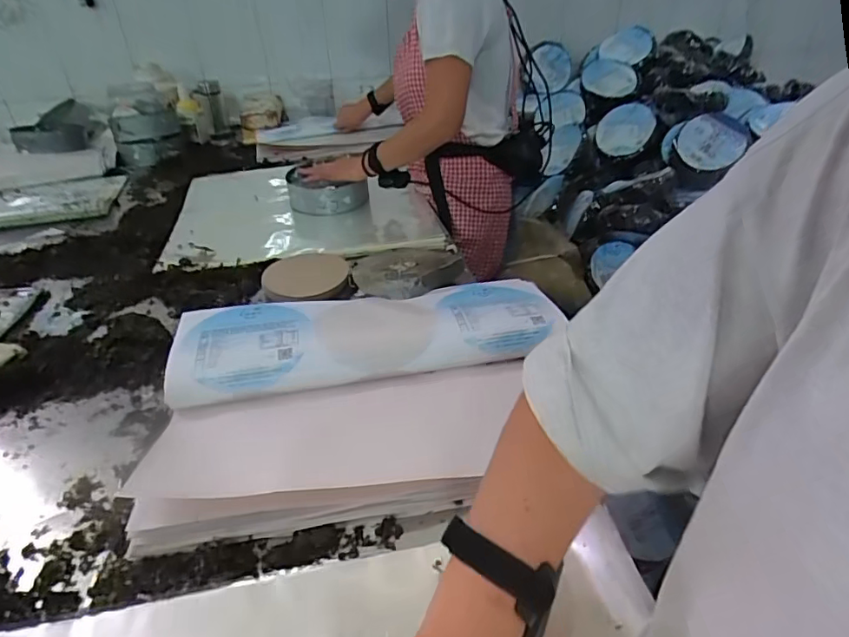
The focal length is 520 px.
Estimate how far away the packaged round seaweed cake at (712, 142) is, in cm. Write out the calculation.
Edges: (675, 142), (750, 142)
Physical size ≈ 17.0 cm
Apparent size = 750 - 675 = 75 px
Distance from the camera = focal length · physical size / apparent size = 520 · 17.0 / 75 = 117.9 cm
